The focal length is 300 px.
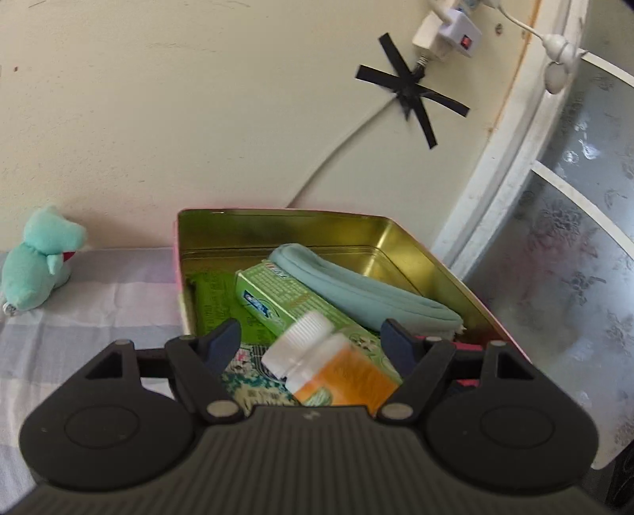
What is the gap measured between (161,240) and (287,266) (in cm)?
17.7

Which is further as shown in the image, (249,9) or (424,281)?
(424,281)

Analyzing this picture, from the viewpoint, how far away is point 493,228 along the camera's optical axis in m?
0.52

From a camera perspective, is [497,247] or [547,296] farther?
[497,247]

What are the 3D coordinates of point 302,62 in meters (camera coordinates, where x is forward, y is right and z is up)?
(0.267, -0.007, 0.205)

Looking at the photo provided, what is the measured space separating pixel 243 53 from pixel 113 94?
0.442 ft

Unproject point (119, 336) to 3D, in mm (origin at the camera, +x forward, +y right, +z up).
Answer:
(215, -167, -72)

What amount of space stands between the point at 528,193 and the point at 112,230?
68.9cm

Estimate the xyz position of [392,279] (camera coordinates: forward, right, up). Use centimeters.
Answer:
(42.5, 12.4, -3.7)

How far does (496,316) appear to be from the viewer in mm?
536

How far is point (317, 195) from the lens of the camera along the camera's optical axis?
39.7 centimetres

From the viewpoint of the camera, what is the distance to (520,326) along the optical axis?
1.579 feet

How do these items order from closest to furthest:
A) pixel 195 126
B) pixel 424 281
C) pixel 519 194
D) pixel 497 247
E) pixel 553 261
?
pixel 195 126 → pixel 424 281 → pixel 553 261 → pixel 519 194 → pixel 497 247

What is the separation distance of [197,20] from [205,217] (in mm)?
210

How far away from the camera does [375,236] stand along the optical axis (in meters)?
0.44

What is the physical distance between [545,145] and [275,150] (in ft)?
1.67

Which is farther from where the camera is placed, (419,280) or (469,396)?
(419,280)

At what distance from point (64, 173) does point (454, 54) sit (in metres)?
0.53

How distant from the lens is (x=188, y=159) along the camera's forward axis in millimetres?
289

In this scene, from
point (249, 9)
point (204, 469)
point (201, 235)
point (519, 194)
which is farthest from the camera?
point (519, 194)

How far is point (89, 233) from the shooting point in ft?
0.92

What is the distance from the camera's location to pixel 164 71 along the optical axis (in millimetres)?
217

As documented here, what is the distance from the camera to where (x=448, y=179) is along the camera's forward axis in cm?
49.5
